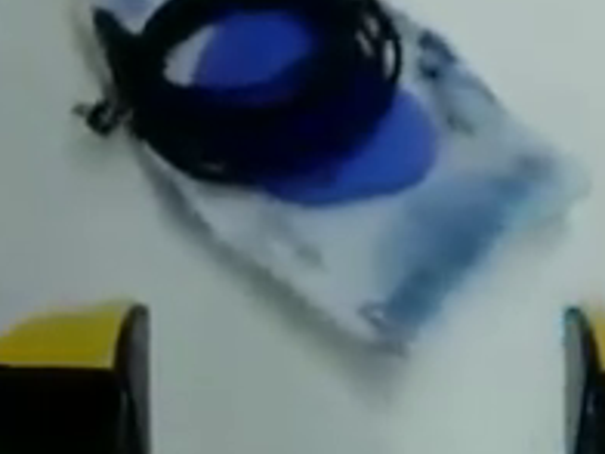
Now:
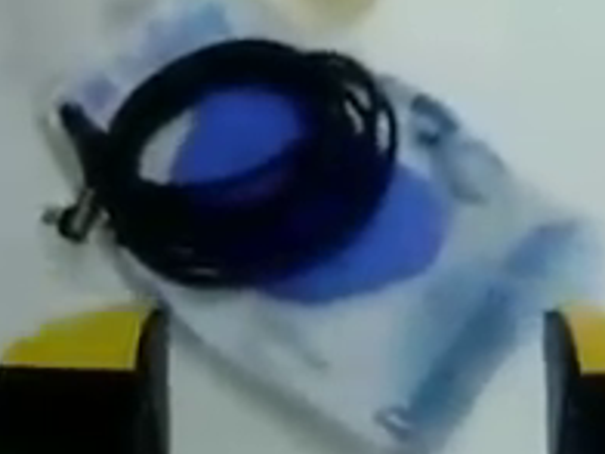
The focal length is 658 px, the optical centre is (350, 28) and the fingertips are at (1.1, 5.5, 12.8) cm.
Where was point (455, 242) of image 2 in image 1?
[444, 164]
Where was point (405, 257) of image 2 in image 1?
[398, 173]
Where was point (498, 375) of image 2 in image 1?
[472, 283]
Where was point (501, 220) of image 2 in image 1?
[489, 150]
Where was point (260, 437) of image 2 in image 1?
[256, 319]
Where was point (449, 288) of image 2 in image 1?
[434, 204]
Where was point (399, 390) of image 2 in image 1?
[382, 288]
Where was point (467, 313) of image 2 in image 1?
[449, 227]
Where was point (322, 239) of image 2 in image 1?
[324, 149]
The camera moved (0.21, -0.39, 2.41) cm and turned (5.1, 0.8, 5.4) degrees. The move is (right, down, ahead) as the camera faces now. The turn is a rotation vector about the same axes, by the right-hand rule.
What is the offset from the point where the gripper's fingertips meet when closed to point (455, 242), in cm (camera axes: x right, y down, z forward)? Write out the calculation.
In image 1: (444, 164)
Lens distortion: too large to triangulate
Depth ≈ 21.0 cm
Right of the camera ≈ 3.5 cm
Down from the camera ≈ 7.2 cm
Offset = (right, down, depth) - fingertips = (3.5, 7.2, 21.0) - (1.1, 5.5, 12.8) = (2.4, 1.7, 8.2) cm
Between the fingers? no
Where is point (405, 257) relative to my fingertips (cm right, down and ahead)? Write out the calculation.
In image 1: (398, 173)
Lens distortion: too large to triangulate
Depth ≈ 20.5 cm
Right of the camera ≈ 1.8 cm
Down from the camera ≈ 7.5 cm
Offset = (right, down, depth) - fingertips = (1.8, 7.5, 20.5) - (1.1, 5.5, 12.8) = (0.7, 2.0, 7.7) cm
Between the fingers? no
